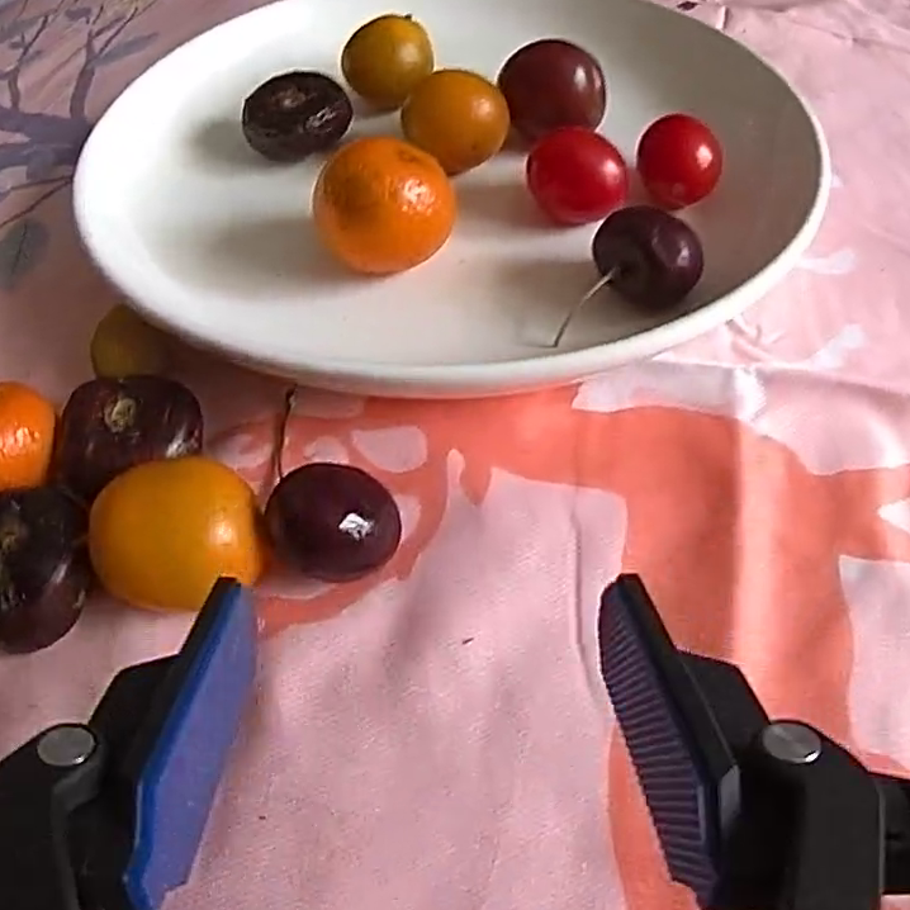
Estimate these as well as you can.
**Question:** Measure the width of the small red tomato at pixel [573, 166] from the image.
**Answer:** 31 mm or so.

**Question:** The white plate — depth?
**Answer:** Roughly 251 mm from the viewpoint.

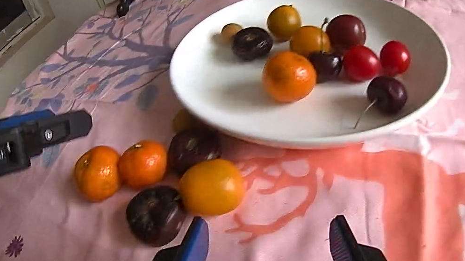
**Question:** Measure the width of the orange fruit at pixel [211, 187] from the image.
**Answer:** 39 mm or so.

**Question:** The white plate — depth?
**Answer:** Roughly 252 mm from the viewpoint.

